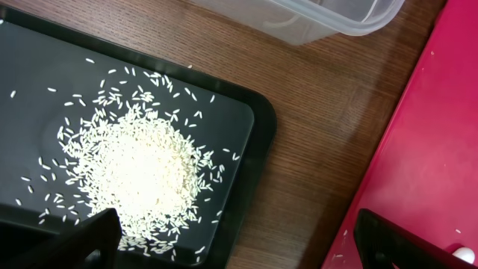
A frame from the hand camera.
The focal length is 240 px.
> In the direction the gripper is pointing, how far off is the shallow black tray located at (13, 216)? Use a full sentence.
The axial distance from the jaws to the shallow black tray located at (13, 216) is 8.6 centimeters.
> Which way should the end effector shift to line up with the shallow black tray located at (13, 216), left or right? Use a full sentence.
To line up with the shallow black tray located at (13, 216), the gripper must shift left.
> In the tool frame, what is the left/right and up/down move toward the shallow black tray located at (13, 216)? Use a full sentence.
The sideways and vertical offset from the gripper's axis to the shallow black tray located at (13, 216) is 19.6 centimeters left and 8.4 centimeters down.
